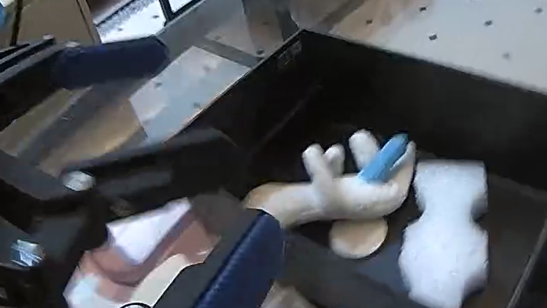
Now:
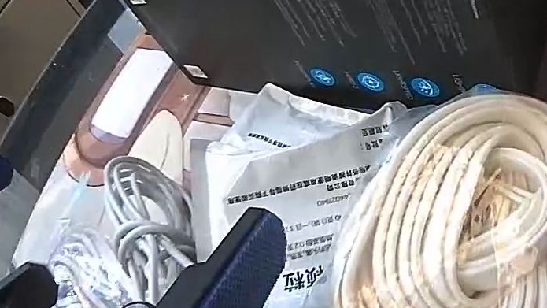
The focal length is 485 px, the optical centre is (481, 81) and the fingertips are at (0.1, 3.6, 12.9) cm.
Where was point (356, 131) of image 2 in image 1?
out of view
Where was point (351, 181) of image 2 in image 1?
out of view
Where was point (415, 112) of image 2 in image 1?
out of view
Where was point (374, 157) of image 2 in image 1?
out of view
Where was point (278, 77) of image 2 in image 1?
[302, 289]
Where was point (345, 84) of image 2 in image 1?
out of view
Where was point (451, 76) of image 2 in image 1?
out of view
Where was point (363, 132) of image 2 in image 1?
out of view
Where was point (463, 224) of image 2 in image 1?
out of view
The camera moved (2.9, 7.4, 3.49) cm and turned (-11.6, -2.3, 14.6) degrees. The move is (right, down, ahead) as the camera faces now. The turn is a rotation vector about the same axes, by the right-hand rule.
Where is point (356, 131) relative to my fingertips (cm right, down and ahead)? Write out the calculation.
Match in image 1: out of view, so can't triangulate
Estimated depth ≈ 14.8 cm
Right of the camera = (x - centre x) × depth / focal length = (356 - 481) × 14.8 / 485 = -3.8 cm
Down from the camera = (y - centre y) × depth / focal length = (131 - 81) × 14.8 / 485 = 1.5 cm
Offset = (right, down, depth) - fingertips = (-3.8, 1.5, 14.8) - (0.1, 3.6, 12.9) = (-3.9, -2.1, 1.9) cm
Would closing now pinch that exact spot? no
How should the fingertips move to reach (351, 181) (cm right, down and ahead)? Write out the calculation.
Match in image 1: out of view, so can't triangulate
Estimated depth ≈ 14.1 cm
Right of the camera ≈ -3.9 cm
Down from the camera ≈ 3.0 cm
Offset = (right, down, depth) - fingertips = (-3.9, 3.0, 14.1) - (0.1, 3.6, 12.9) = (-4.0, -0.6, 1.2) cm
Would closing now pinch that exact spot? maybe
